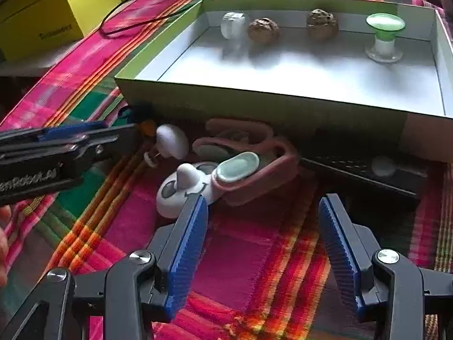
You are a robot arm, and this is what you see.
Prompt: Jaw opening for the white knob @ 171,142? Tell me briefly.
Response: The true width of the white knob @ 171,142 is 0.020 m.

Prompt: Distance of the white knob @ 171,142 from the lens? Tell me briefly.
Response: In this image, the depth of the white knob @ 171,142 is roughly 0.171 m.

